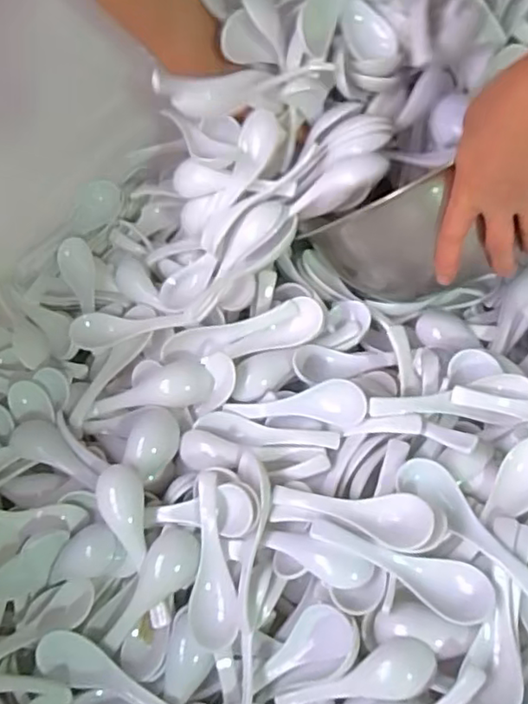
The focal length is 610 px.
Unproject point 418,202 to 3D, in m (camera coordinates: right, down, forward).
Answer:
(0.121, -0.117, 0.481)

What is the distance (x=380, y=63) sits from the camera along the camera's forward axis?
1.515 feet

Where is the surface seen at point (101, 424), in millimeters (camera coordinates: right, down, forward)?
(-137, 62, 518)

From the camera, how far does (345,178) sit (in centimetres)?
47.0

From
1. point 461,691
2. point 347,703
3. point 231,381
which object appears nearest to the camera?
point 461,691

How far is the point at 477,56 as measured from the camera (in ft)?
1.525

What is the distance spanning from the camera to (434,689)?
0.378 meters

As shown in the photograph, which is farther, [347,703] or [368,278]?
[368,278]

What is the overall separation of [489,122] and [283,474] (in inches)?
10.46

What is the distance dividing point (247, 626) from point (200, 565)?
54 mm

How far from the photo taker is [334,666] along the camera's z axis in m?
0.392

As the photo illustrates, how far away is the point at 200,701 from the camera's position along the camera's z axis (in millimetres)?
434

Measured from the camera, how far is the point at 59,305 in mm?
590

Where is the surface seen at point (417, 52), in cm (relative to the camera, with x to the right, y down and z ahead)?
(11.1, -21.6, 44.5)

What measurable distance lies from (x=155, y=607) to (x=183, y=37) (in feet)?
1.355

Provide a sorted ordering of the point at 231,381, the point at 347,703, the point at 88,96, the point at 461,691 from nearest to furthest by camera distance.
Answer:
the point at 461,691
the point at 347,703
the point at 231,381
the point at 88,96

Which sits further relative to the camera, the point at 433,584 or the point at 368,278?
the point at 368,278

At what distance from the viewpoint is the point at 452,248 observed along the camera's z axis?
1.409 ft

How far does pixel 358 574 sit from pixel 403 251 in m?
0.250

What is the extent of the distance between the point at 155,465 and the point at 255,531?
0.101 metres

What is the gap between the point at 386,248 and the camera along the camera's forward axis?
498 mm

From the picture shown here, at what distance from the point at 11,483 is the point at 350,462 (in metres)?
0.273

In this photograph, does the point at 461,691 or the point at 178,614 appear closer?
the point at 461,691
